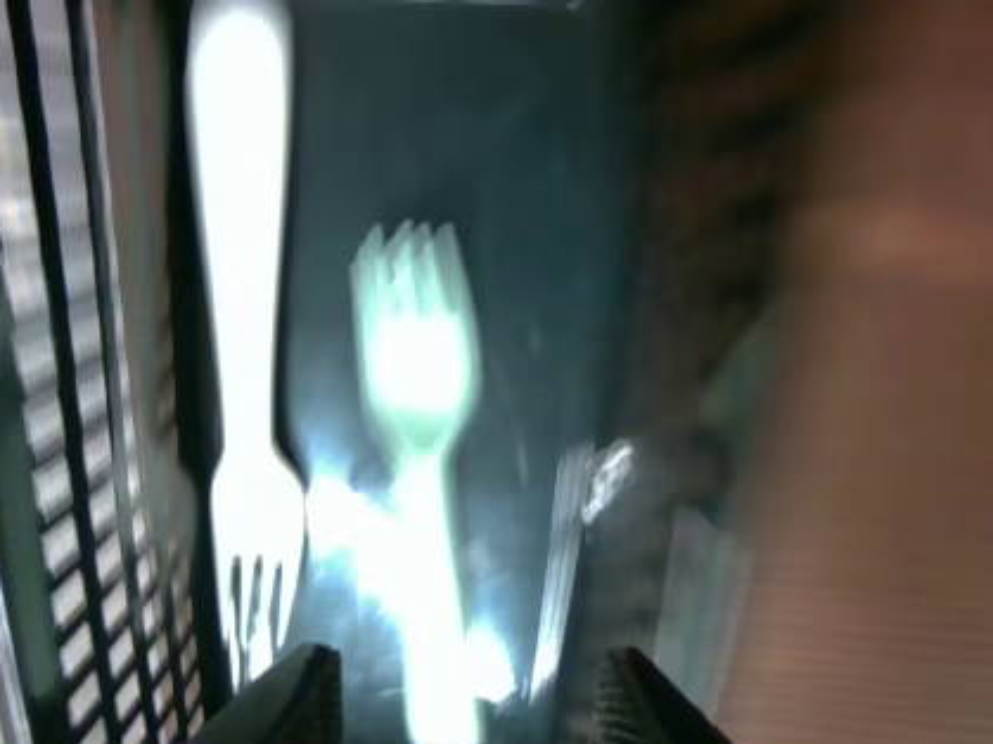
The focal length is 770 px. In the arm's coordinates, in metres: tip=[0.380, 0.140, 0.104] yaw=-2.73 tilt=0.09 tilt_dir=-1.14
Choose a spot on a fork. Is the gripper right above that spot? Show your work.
Fork: pixel (415, 323)
Spot straight below the gripper: (468, 414)
Gap right in the image ≈ -0.013 m
Gap up in the image ≈ 0.024 m
Image right, in the arm's axes = (cos(yaw), sin(yaw)) = (cos(-2.73), sin(-2.73)) = (-0.916, -0.400)
Image up, in the arm's axes = (-sin(yaw), cos(yaw)) = (0.400, -0.916)
Move = gap right × image right + gap up × image up = -0.013 × (-0.916, -0.400) + 0.024 × (0.400, -0.916) = (0.022, -0.017) m
Target = tip + move = (0.380, 0.140) + (0.022, -0.017) = (0.402, 0.123) m
Length of the move = √(0.022² + (-0.017)²) = 0.028 m
Lined up (within 0.02 m)? 0.028 ≥ 0.02, so no
